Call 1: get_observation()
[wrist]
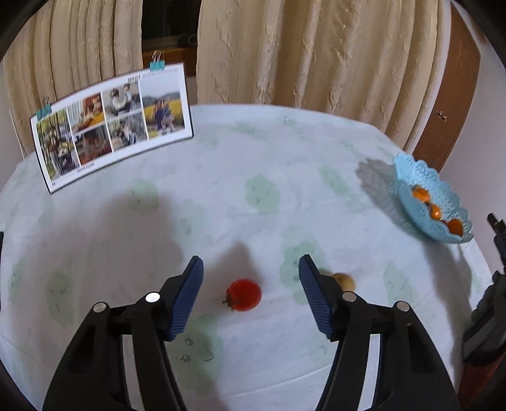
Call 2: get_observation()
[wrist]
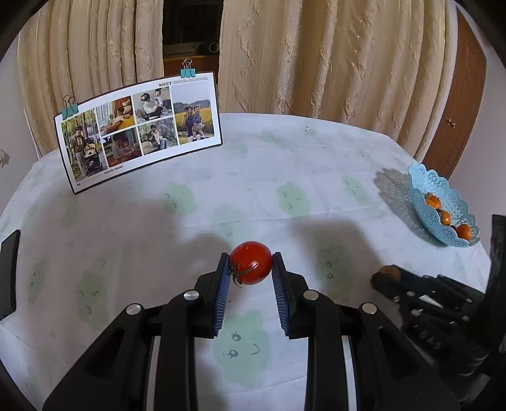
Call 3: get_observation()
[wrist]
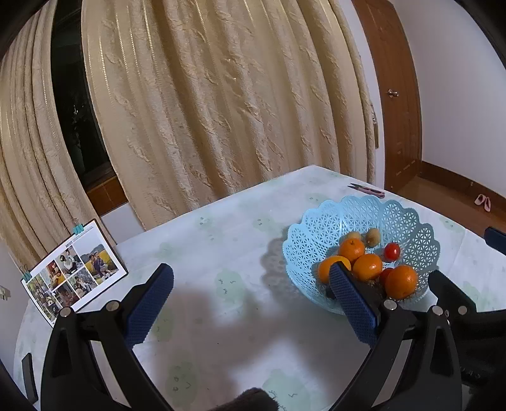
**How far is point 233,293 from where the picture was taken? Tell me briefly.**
It's 10.4 in away.

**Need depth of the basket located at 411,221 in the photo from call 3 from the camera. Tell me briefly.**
About 8.5 in from the camera.

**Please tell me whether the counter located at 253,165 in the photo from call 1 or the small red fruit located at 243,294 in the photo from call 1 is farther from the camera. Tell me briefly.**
Probably the counter.

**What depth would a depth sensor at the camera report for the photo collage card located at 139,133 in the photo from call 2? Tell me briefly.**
That's 10.3 in.

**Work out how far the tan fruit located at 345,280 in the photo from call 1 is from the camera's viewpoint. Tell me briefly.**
Roughly 5.7 in.

